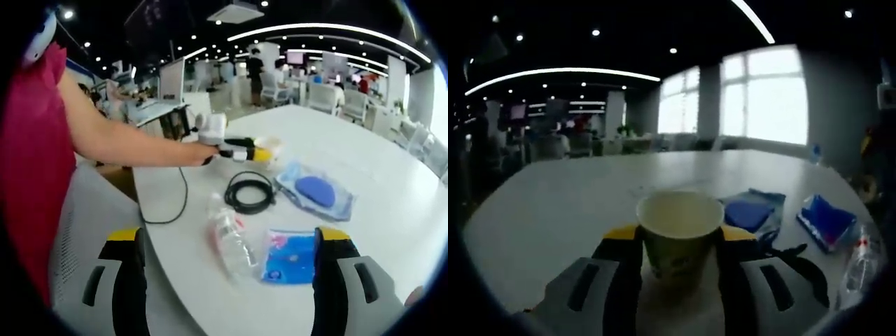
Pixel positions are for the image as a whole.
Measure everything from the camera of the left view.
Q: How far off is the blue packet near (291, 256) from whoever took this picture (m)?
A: 0.190
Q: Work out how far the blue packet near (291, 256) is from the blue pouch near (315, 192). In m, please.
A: 0.175
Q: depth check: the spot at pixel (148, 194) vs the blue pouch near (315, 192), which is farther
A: spot at pixel (148, 194)
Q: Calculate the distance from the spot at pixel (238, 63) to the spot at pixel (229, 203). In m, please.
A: 4.203
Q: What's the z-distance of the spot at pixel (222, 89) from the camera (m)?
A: 4.447
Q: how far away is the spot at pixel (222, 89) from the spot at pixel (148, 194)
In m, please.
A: 4.812
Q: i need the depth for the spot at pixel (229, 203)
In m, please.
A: 0.324
